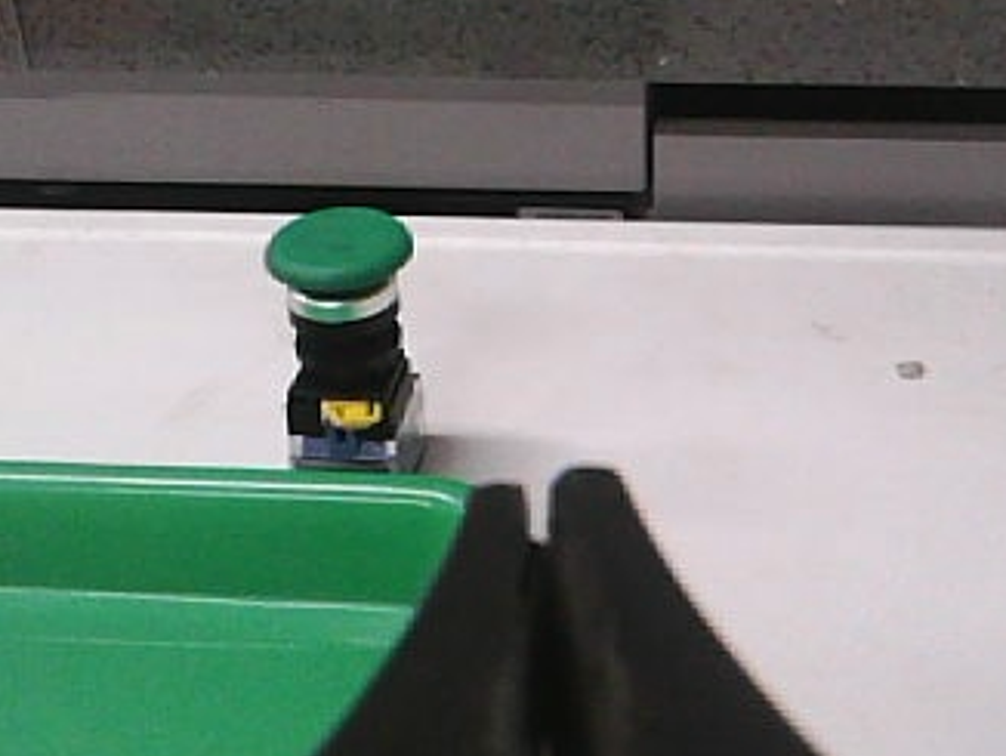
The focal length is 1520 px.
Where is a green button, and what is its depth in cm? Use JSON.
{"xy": [337, 251], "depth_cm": 38.8}
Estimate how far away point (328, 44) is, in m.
0.532
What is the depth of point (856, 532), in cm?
40.1
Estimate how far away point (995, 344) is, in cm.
47.8
